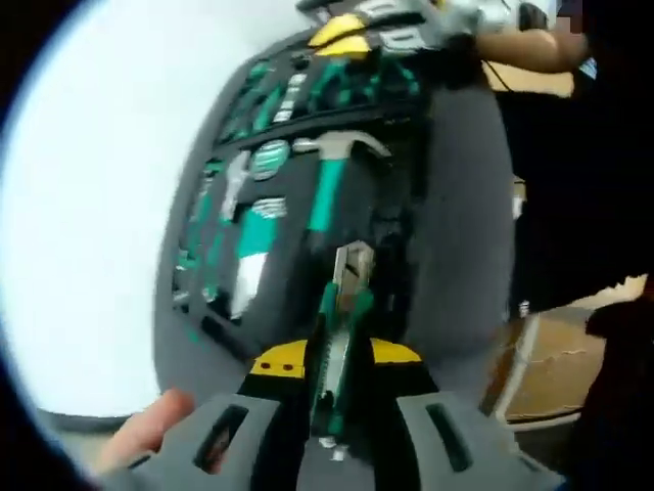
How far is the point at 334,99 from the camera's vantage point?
0.688ft

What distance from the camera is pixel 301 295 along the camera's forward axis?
0.18 m

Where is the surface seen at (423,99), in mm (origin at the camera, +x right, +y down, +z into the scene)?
(87, -138, 158)

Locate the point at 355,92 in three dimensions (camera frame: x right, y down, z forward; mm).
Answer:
(26, -170, 198)

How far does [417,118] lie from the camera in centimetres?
15.7

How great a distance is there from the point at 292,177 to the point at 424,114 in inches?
5.57

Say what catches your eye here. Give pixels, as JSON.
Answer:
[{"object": "green utility knife", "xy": [342, 327]}]

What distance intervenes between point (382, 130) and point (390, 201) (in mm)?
71

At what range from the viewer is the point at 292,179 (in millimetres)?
206

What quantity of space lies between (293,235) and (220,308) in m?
0.13

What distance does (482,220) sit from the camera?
0.12 metres

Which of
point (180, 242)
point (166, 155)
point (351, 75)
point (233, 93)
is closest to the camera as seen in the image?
point (351, 75)

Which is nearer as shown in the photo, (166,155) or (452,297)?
(452,297)

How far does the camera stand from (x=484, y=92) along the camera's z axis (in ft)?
0.42

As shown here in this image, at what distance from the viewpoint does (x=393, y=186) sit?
158mm

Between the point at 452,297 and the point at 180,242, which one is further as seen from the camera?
the point at 180,242

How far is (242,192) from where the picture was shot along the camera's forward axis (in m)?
0.24

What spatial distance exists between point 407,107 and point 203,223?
0.968 ft
